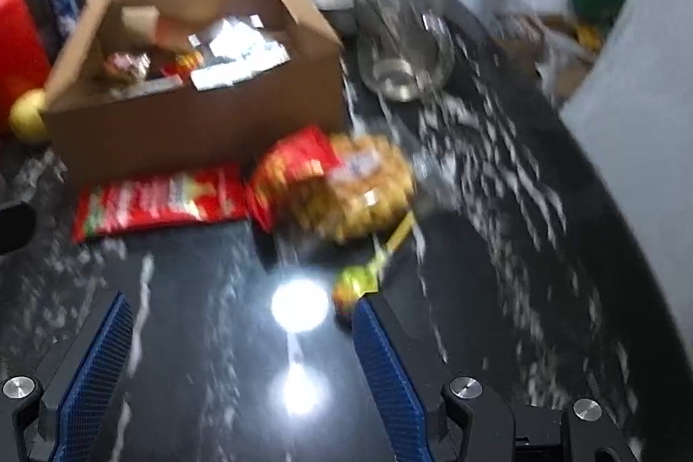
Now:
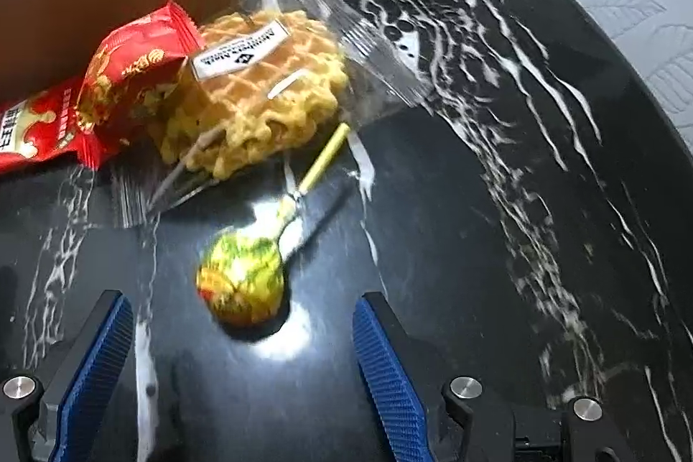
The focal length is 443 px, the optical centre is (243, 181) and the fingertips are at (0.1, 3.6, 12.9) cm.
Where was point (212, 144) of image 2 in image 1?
[337, 222]
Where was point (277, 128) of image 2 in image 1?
[374, 216]
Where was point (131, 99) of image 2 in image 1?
[296, 192]
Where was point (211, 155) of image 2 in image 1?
[335, 229]
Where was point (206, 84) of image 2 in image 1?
[335, 185]
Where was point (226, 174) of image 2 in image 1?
[344, 242]
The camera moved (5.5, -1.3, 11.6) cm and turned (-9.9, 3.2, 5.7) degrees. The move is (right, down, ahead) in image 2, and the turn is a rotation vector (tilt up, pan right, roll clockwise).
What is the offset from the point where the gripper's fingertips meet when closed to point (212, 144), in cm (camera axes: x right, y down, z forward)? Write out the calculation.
Same point in image 1: (337, 222)
Lens distortion: small
With the camera's turn undone = (337, 222) rotated by (9.9, -3.2, -5.7) degrees = (311, 137)
Parallax in x = 311 − 212 = 99 px
Pixels from centre = 311 − 243 = 68 px
Depth = (focal length × move right − pixels from centre × move ahead) ÷ parallax = (443 × 5.5 − 68 × 11.6) ÷ 99 = (2436.5 − 788.8) ÷ 99 = 1647.7 ÷ 99 = 16.6 cm
Right of the camera = (x − centre x) × depth ÷ focal length = (212 − 243) × 16.6 ÷ 443 = -1.2 cm
Down from the camera = (y − centre y) × depth ÷ focal length = (144 − 181) × 16.6 ÷ 443 = -1.4 cm
Offset = (right, down, depth) − fingertips = (-1.2, -1.4, 16.6) − (0.1, 3.6, 12.9) = (-1.3, -5.0, 3.7) cm
Between the fingers? no
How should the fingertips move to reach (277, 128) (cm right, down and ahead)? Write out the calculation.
Same point in image 1: (374, 216)
Lens distortion: too large to triangulate
Estimated depth ≈ 16.6 cm
Right of the camera = (x − centre x) × depth ÷ focal length = (277 − 243) × 16.6 ÷ 443 = 1.3 cm
Down from the camera = (y − centre y) × depth ÷ focal length = (128 − 181) × 16.6 ÷ 443 = -2.0 cm
Offset = (right, down, depth) − fingertips = (1.3, -2.0, 16.6) − (0.1, 3.6, 12.9) = (1.2, -5.6, 3.7) cm
Between the fingers? no
